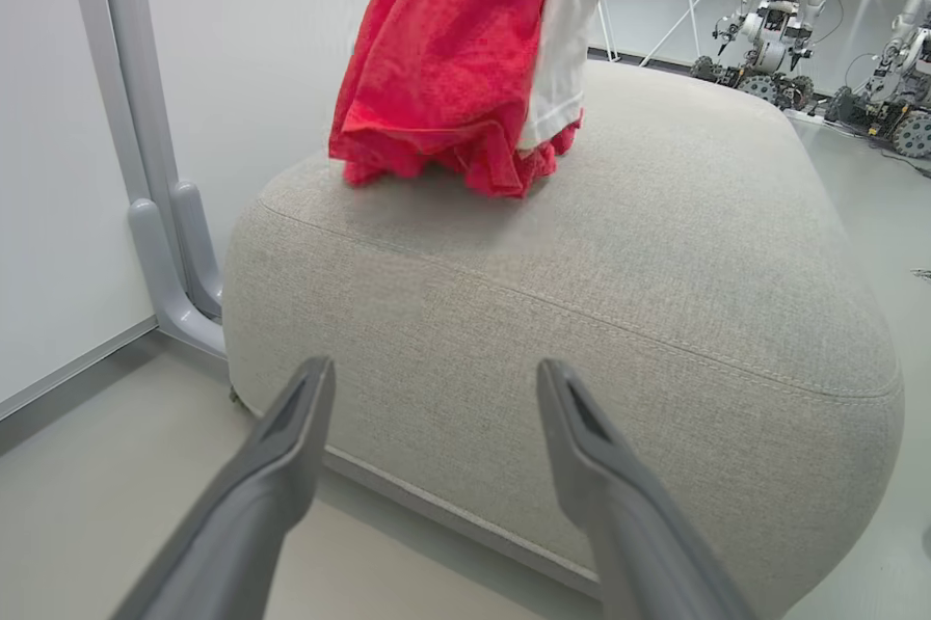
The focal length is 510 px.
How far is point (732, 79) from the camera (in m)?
2.499
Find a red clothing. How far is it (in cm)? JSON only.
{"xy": [442, 83], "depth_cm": 32.9}
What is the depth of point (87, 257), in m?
0.577
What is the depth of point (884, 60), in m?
2.063
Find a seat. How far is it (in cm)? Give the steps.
Pixel: (586, 248)
Endpoints: (297, 164), (897, 457)
Span in the image = sqrt((897 - 297)^2 + (457 - 164)^2) = 668 px
Actual span ≈ 50.8 cm
Distance = focal length * actual span / span in the image = 510 * 50.8 / 668 = 38.8 cm
